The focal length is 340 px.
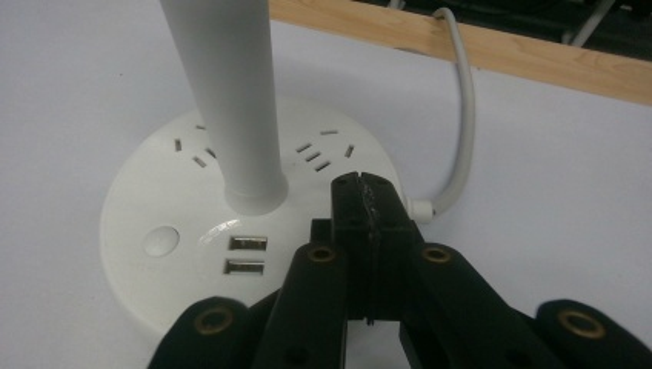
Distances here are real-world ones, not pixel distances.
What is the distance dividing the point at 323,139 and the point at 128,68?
157 millimetres

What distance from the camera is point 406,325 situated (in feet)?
0.246

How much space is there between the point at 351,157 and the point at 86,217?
0.410 feet

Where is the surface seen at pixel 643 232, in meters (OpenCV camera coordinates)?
(0.157, 0.024, 0.164)

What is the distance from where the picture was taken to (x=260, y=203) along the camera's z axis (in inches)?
4.77

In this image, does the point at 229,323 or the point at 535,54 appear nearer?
the point at 229,323

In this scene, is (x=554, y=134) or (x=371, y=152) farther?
(x=554, y=134)

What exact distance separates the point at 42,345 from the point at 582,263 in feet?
0.738

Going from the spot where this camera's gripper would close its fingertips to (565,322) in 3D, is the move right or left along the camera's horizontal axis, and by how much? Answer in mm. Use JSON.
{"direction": "right", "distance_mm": 31}

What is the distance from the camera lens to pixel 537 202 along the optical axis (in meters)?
0.171

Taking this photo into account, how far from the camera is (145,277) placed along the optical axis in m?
0.109

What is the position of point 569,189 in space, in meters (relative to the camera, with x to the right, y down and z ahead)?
(0.131, 0.003, 0.177)

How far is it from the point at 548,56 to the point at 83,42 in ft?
1.209

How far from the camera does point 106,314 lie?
0.424 feet

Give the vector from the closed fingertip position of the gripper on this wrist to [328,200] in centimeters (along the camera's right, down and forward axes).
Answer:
(-0.8, 0.0, 1.7)

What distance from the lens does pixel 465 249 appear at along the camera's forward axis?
0.153 metres

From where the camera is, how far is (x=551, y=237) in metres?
0.159

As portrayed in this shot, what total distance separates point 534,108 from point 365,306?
202 mm

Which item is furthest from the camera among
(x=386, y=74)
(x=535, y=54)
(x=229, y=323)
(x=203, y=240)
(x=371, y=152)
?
(x=535, y=54)

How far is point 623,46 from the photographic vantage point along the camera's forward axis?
5.317 feet

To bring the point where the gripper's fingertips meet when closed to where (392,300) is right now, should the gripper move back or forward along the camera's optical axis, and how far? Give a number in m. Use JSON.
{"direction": "back", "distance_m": 0.034}

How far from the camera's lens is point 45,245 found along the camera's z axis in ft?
0.475

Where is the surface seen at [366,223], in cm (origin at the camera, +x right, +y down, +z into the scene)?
(1.0, 0.9, 7.9)

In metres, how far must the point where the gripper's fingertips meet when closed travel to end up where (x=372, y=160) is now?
0.037

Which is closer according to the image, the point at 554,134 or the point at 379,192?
the point at 379,192

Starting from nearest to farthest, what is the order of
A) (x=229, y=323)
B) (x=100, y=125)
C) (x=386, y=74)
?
(x=229, y=323), (x=100, y=125), (x=386, y=74)

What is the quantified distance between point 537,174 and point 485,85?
0.249 feet
